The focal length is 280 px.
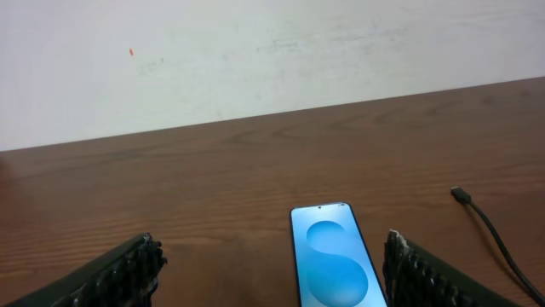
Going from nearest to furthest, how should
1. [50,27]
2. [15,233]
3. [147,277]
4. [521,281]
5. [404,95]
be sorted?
[147,277]
[521,281]
[15,233]
[50,27]
[404,95]

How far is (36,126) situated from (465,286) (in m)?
0.751

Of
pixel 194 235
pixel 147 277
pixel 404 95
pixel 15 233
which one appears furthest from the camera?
pixel 404 95

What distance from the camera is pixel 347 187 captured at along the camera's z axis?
37.8 cm

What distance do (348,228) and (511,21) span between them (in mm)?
625

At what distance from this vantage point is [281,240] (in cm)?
30.9

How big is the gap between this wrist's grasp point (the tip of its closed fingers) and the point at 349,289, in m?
0.186

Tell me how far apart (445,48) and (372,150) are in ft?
1.116

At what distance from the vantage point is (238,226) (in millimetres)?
335

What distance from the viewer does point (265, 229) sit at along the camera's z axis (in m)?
0.326

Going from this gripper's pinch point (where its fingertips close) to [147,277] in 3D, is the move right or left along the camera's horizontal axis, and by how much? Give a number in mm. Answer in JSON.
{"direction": "left", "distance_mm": 41}

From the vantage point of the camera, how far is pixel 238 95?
588 mm

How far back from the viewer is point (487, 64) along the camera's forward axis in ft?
2.049

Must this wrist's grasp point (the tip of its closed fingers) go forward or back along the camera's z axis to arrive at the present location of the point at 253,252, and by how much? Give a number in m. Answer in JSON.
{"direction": "forward", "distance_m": 0.204}

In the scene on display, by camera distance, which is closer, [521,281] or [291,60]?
[521,281]

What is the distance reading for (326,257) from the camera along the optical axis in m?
0.276

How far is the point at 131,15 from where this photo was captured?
0.496 m

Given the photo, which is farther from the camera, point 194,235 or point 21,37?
point 21,37

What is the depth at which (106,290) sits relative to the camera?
7.0 centimetres

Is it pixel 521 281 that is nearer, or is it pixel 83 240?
pixel 521 281

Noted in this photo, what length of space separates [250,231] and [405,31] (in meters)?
0.513

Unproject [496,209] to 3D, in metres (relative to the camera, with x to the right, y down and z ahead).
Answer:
(0.256, 0.064, 0.317)

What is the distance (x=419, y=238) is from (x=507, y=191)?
148 millimetres

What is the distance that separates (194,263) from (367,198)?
0.728 ft

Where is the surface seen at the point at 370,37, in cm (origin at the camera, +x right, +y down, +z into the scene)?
(19.4, -23.6, 56.2)

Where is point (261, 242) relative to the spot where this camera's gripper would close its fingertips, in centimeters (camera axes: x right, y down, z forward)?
(-1.4, 6.6, 21.5)

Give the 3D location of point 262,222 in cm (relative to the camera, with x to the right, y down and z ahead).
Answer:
(-1.5, 8.3, 33.8)
